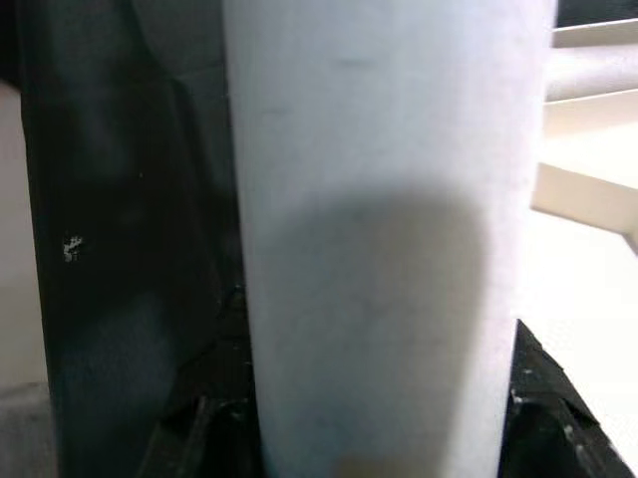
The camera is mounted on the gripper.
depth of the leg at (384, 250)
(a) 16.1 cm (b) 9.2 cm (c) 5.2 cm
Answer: c
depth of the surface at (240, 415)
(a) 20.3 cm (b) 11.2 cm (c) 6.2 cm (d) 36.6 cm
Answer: c
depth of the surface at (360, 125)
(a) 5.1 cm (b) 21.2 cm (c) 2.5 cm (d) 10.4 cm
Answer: a
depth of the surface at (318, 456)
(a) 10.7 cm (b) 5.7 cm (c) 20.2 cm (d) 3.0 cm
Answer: b
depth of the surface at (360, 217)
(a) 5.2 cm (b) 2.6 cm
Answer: a
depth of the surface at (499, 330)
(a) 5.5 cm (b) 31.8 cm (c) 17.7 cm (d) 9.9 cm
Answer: a
